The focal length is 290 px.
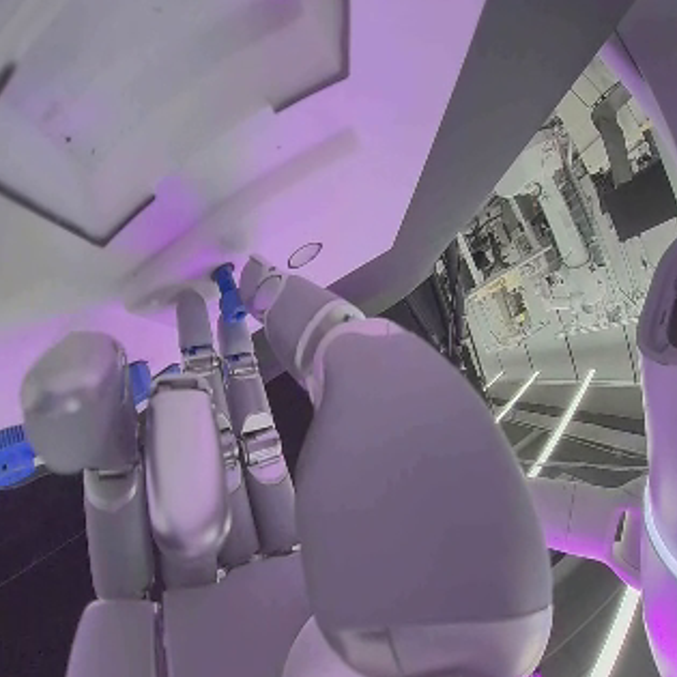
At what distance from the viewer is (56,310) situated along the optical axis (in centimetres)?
7.8

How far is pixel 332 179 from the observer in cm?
12.4

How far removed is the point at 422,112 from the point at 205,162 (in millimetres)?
94

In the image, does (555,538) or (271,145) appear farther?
(555,538)

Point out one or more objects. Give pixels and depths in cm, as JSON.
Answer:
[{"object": "small blue peg", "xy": [226, 289], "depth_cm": 12.5}]

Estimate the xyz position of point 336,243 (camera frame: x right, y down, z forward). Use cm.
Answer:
(-0.1, -5.0, 19.0)

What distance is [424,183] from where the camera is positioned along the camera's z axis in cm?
18.5

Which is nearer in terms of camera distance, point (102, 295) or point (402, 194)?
point (102, 295)

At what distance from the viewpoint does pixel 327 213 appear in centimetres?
14.9

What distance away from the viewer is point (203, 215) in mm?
93

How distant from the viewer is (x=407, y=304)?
2.387ft

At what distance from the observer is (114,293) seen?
0.10 metres

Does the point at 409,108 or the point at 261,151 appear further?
the point at 409,108

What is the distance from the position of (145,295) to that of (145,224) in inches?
1.62

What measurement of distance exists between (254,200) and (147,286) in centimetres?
5.5

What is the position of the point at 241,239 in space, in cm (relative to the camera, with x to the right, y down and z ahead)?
(-4.2, -3.5, 12.0)

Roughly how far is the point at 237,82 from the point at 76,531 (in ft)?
3.20

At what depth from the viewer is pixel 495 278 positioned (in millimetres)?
2859
